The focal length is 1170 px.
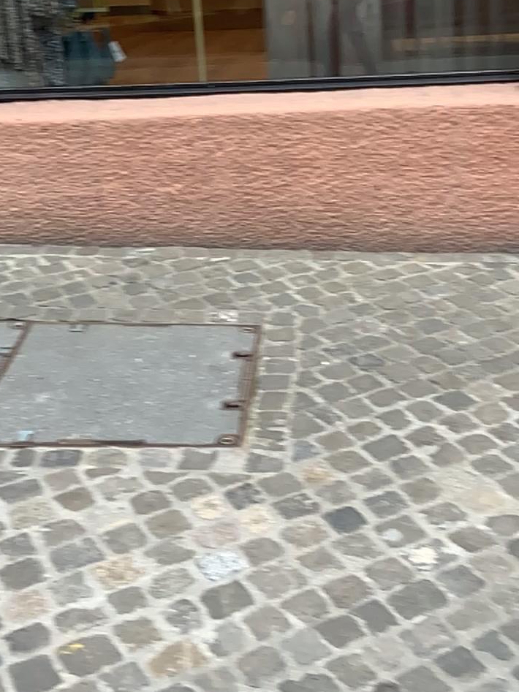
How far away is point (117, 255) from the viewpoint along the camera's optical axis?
13.4ft

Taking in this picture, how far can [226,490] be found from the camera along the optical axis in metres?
2.71

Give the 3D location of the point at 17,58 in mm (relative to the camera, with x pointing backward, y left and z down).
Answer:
(-4492, 932, -1115)

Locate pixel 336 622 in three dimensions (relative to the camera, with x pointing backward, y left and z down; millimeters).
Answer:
(-2281, -149, 532)

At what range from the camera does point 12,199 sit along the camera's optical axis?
415cm

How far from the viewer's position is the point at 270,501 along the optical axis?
2.67m

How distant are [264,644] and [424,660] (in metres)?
0.30

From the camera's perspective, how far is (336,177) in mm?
4063

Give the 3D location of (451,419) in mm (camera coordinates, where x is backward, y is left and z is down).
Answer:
(-2981, -491, 187)

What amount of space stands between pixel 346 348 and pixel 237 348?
32 centimetres

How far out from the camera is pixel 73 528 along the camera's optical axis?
8.50ft

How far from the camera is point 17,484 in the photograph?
9.04 ft

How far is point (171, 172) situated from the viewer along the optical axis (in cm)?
409

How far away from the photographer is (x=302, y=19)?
14.1 feet
